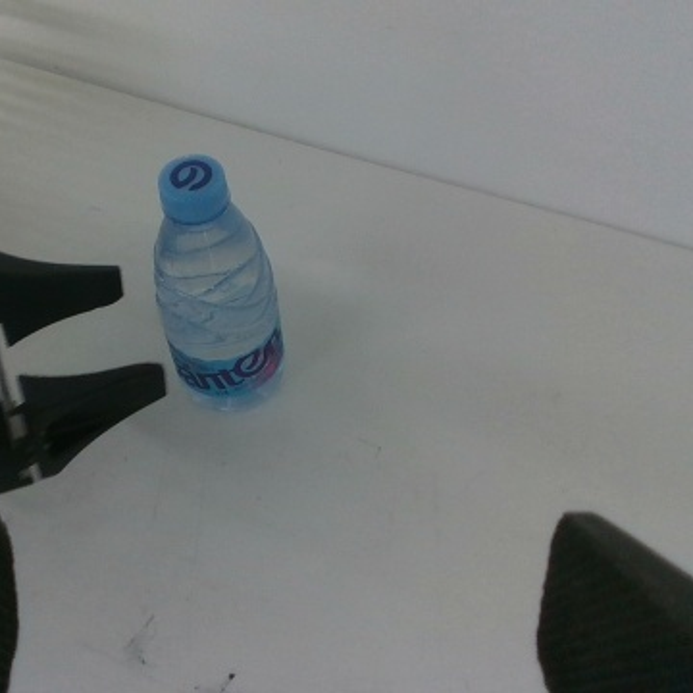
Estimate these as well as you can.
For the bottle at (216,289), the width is 6 centimetres.
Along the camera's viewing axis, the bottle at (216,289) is 43 centimetres out.
